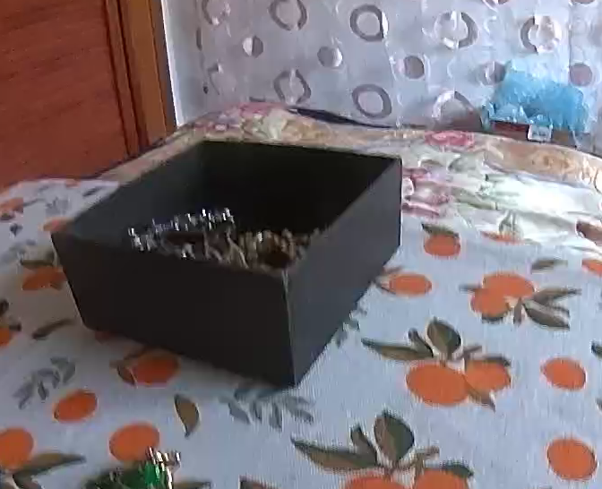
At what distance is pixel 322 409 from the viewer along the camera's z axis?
20.7cm

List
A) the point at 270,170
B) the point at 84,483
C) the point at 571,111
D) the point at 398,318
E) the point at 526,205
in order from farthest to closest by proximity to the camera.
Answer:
the point at 571,111, the point at 526,205, the point at 270,170, the point at 398,318, the point at 84,483

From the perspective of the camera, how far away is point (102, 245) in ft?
0.741

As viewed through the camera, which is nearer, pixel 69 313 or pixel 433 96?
pixel 69 313

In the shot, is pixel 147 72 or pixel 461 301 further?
pixel 147 72

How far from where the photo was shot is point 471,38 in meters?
1.871

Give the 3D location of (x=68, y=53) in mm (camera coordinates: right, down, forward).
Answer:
(-528, -477, 1165)

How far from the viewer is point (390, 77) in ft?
6.735

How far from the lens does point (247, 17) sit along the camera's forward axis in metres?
2.134

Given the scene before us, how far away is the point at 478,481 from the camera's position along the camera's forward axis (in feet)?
0.560

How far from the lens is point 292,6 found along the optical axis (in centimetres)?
205.1

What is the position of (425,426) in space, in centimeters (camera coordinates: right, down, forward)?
(4.7, 6.7, 19.5)

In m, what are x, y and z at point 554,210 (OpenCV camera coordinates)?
(0.503, -0.092, 1.031)

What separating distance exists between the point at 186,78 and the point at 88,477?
2.360 metres

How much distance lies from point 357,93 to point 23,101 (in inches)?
53.33

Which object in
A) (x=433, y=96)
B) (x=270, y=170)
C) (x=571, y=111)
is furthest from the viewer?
(x=433, y=96)

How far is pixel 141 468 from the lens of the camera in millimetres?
179

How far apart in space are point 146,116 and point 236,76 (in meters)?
0.898

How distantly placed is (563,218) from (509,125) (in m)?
0.843

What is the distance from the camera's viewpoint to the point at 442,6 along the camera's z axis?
1854mm

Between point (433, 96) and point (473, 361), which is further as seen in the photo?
point (433, 96)

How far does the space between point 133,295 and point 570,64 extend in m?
1.986

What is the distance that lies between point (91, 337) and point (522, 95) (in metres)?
1.924
